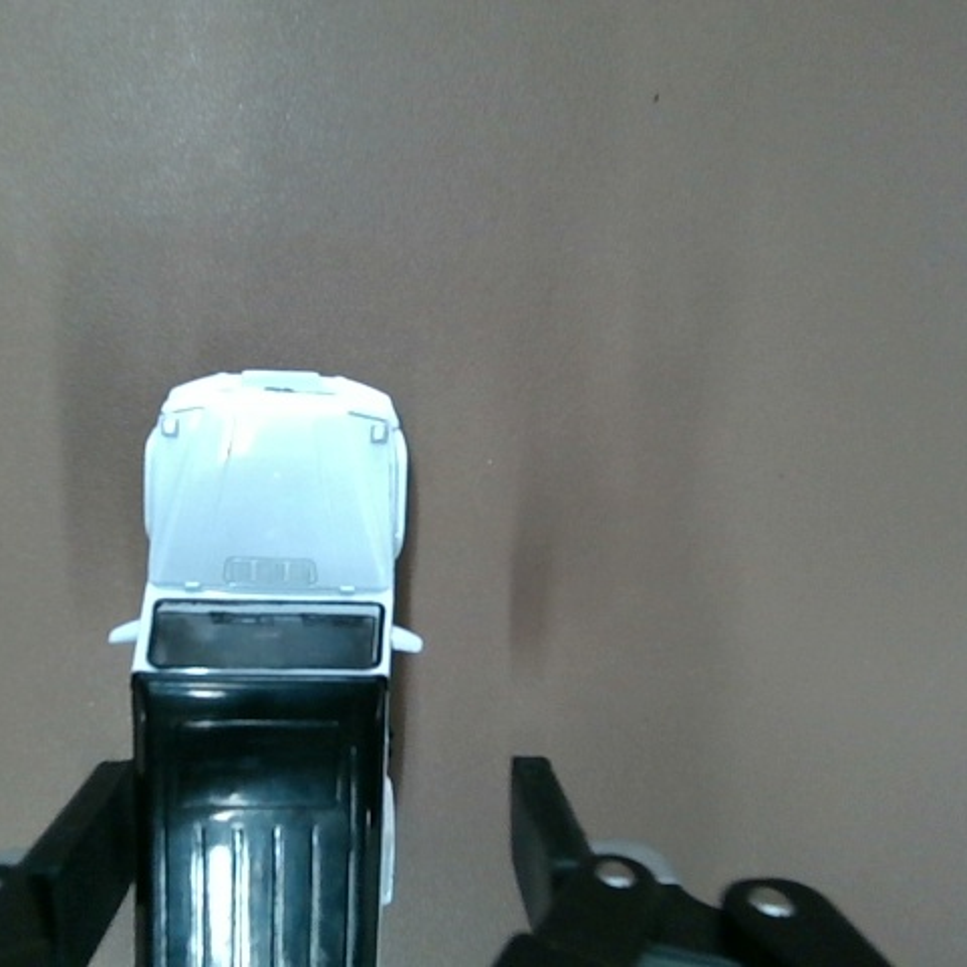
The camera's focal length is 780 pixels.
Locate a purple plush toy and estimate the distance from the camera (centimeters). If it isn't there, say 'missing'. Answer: missing
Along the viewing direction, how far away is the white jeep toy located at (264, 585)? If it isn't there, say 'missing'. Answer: 14.5 cm, roughly.
